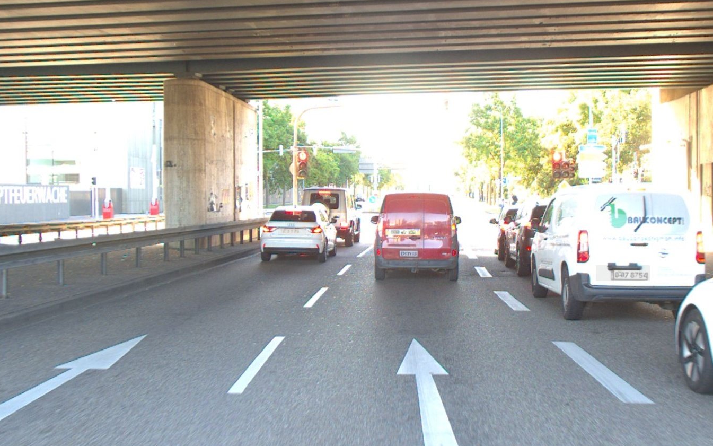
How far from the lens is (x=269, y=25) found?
18.2 meters

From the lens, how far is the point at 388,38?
787 inches

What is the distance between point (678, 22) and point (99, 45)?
1352cm

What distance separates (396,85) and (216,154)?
6.37 metres

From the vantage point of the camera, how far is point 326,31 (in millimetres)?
18995

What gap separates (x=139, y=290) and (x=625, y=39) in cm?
1259

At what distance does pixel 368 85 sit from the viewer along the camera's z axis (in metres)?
28.4

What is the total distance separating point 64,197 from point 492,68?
4527 cm

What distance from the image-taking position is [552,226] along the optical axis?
13.2 metres

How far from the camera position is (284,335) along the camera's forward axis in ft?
33.4

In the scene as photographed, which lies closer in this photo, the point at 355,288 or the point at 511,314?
the point at 511,314

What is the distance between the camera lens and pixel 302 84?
27924 millimetres

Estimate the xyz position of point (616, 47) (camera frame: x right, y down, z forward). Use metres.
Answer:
(7.05, -4.54, 22.92)

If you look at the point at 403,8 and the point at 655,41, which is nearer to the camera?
the point at 403,8

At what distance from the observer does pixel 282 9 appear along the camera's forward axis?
55.3ft

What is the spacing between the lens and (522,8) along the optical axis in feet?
55.4

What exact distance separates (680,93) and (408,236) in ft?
55.3

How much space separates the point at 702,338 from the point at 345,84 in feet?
72.5

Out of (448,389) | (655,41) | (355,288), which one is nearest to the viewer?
(448,389)

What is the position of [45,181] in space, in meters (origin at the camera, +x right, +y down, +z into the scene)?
(-22.42, -2.86, 62.57)

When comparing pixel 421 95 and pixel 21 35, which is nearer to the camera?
pixel 21 35

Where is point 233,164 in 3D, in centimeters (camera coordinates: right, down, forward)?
(-413, -188, 2896)

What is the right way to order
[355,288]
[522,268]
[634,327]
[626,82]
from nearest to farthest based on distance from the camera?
[634,327] < [355,288] < [522,268] < [626,82]
